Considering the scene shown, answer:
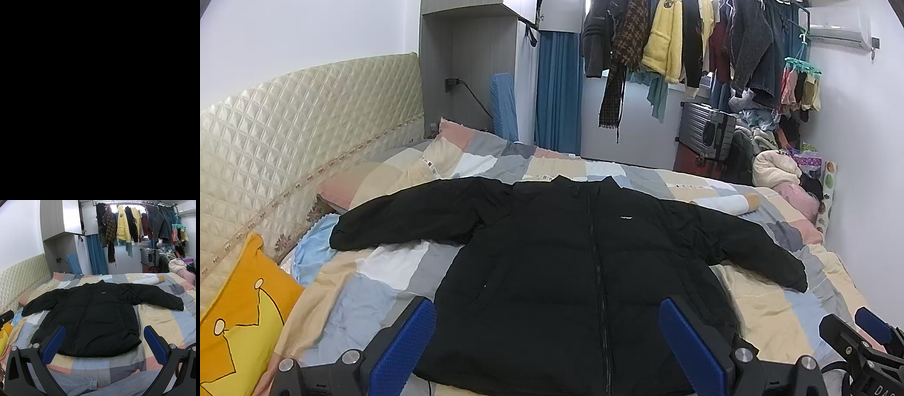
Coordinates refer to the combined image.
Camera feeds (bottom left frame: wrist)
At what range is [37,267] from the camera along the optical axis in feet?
3.652

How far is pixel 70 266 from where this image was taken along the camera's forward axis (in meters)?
1.340

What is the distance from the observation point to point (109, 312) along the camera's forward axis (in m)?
0.505

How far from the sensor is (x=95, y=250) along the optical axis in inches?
85.80

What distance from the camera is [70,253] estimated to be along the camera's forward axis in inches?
62.34

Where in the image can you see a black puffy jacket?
(90, 319)

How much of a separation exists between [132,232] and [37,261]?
1.481 meters

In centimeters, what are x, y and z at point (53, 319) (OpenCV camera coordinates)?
(-28.9, 13.8, 53.7)

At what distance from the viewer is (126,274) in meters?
1.081

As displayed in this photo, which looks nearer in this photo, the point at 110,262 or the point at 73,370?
the point at 73,370

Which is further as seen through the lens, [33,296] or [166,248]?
[166,248]

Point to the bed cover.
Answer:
(173, 323)

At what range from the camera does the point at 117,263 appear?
238.8cm

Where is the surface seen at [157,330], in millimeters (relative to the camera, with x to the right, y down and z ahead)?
(299, 166, 378)

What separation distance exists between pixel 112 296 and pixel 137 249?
2.144 meters

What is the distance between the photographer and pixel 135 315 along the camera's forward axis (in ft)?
1.490

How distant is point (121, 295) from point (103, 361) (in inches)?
17.68

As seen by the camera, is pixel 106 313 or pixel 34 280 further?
pixel 34 280

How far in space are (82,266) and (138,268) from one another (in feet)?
5.190
